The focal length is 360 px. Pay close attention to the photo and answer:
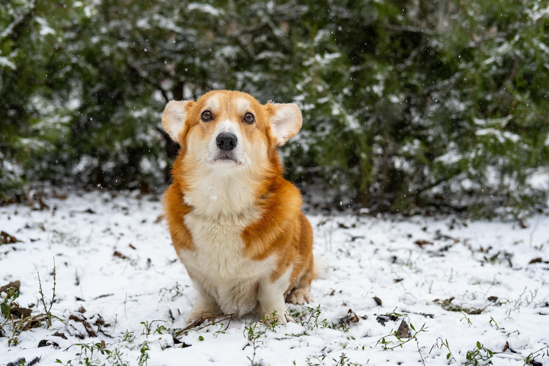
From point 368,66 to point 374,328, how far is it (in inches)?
201

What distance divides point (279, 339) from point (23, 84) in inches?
257

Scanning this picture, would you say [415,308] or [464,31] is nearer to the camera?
[415,308]

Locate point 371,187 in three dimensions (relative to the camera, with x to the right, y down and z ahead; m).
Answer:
(1.96, 0.08, 7.40)

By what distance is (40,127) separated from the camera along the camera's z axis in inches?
246

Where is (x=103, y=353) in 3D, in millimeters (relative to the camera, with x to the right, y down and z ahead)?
(-1021, 1018, 2167)

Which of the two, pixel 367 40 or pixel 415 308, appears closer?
pixel 415 308

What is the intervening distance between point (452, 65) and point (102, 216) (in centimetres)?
675

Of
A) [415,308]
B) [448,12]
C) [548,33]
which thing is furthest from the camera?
[448,12]

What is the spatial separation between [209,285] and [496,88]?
6.10 meters

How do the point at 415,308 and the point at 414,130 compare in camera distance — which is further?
the point at 414,130

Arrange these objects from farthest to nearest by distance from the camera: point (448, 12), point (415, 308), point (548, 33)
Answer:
point (448, 12), point (548, 33), point (415, 308)

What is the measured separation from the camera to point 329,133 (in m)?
6.36

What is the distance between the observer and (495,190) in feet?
22.2

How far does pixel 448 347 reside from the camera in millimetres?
2184

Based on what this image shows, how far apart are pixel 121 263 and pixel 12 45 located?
13.6 ft

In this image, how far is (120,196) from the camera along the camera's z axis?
26.2ft

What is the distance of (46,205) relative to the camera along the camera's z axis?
6.48 m

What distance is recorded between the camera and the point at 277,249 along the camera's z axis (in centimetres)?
278

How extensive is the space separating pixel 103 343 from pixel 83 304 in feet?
3.36

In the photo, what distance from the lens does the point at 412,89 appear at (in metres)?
6.89

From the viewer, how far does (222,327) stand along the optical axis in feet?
8.77

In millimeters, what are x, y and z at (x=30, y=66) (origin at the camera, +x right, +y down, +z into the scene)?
(-4229, -2021, 6209)
